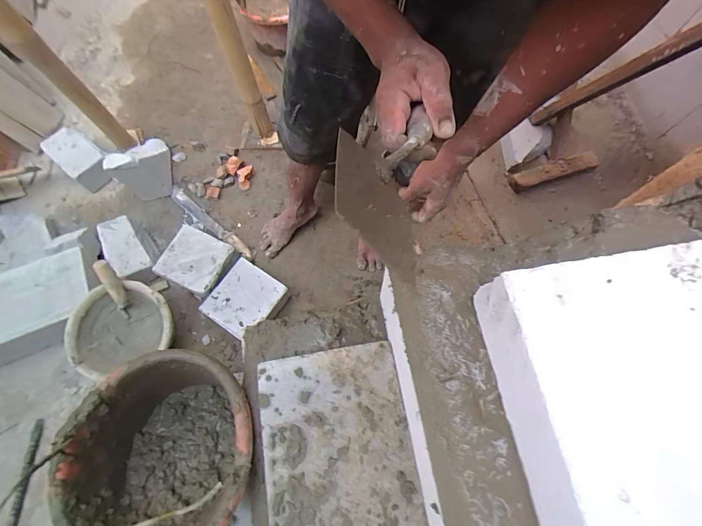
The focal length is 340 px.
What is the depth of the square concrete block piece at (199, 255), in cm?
104.4
